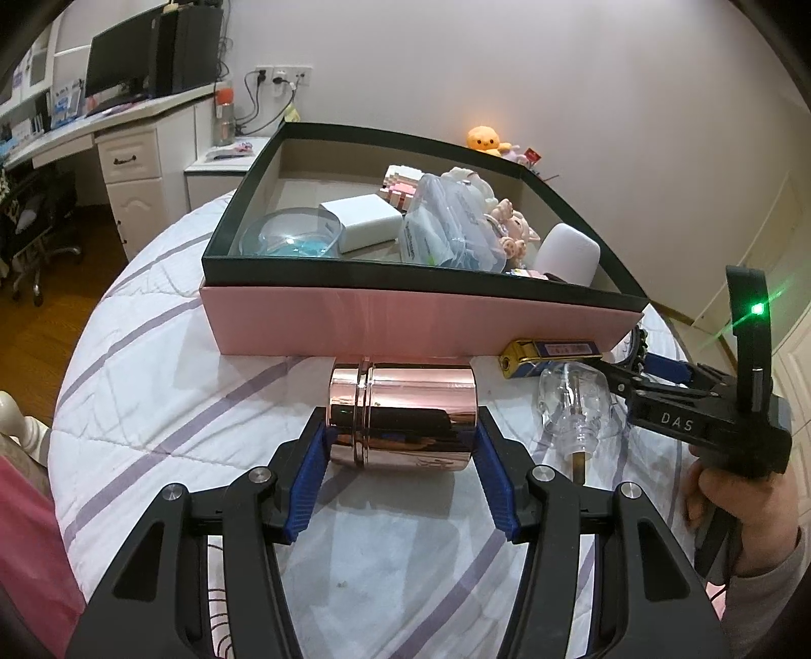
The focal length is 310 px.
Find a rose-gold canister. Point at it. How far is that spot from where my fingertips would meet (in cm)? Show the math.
Where the fingertips would meet: pixel (397, 415), depth ≈ 13.1 cm
Rose-gold canister: pixel (390, 415), depth ≈ 10.4 cm
Forward = object depth - fingertip depth = 10.4 - 13.1 = -2.7 cm
Right of the fingertips ≈ -0.2 cm
Down from the fingertips ≈ -0.7 cm
Straight-line distance = sqrt(forward^2 + right^2 + down^2) = sqrt((-2.7)^2 + (-0.2)^2 + (-0.7)^2) = 2.8 cm
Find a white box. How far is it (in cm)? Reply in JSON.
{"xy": [370, 220], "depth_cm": 20.1}
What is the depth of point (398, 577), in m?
0.093
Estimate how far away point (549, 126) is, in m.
1.059
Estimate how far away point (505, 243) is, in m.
0.201
